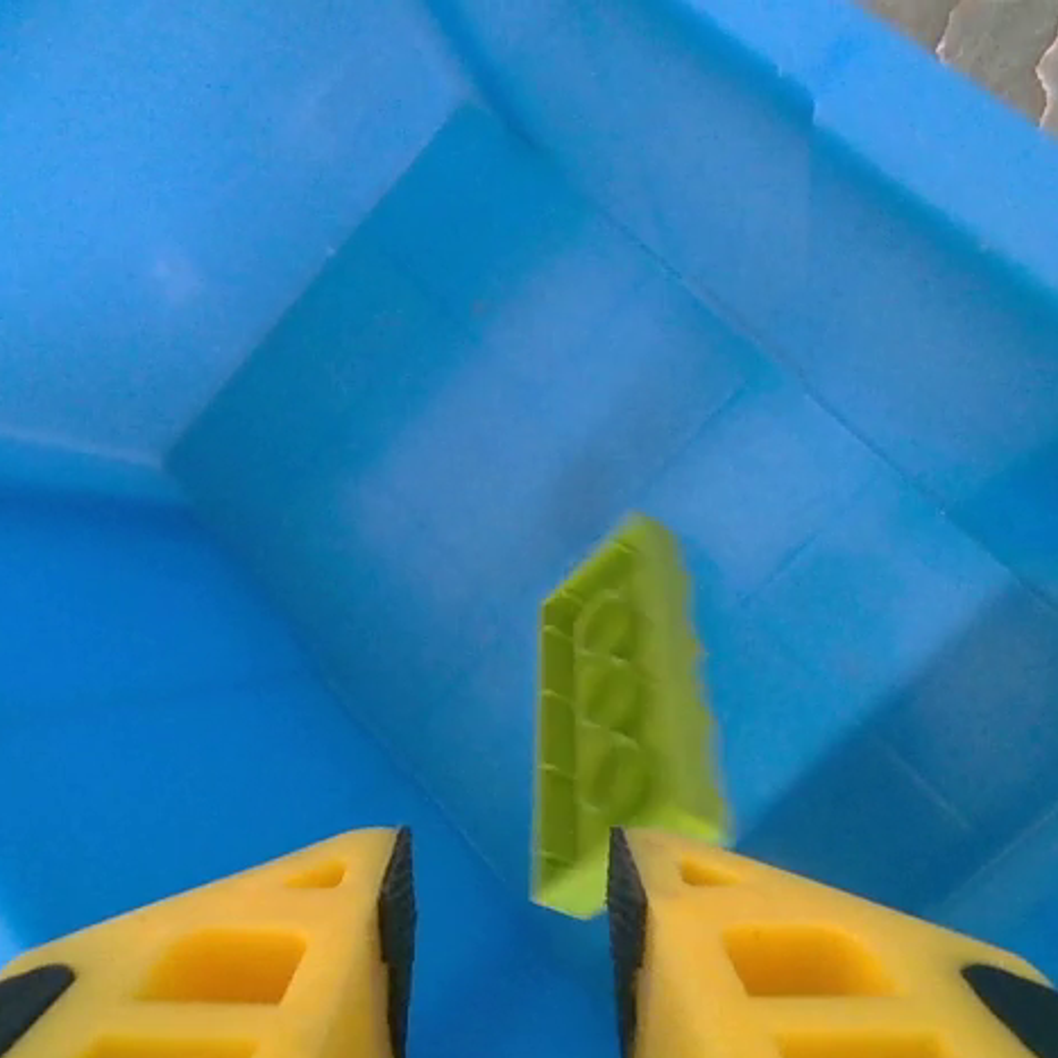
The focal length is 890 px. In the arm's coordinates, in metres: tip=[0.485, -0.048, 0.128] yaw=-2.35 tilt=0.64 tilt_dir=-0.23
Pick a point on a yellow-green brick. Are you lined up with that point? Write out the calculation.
Yellow-green brick: pixel (624, 723)
Where the gripper would land if lowered vertically: (603, 799)
Gap right in the picture ≈ 0.001 m
Gap up in the picture ≈ 0.009 m
Picture right, in the arm's axes = (cos(yaw), sin(yaw)) = (cos(-2.35), sin(-2.35)) = (-0.703, -0.711)
Picture up, in the arm's axes = (-sin(yaw), cos(yaw)) = (0.711, -0.703)
Move = gap right * picture right + gap up * picture up = 0.001 * (-0.703, -0.711) + 0.009 * (0.711, -0.703) = (0.006, -0.007) m
Target = tip + move = (0.485, -0.048) + (0.006, -0.007) = (0.491, -0.055) m
Length of the move = sqrt(0.006^2 + (-0.007)^2) = 0.009 m
Lined up (within 0.02 m)? 0.009 < 0.02, so yes
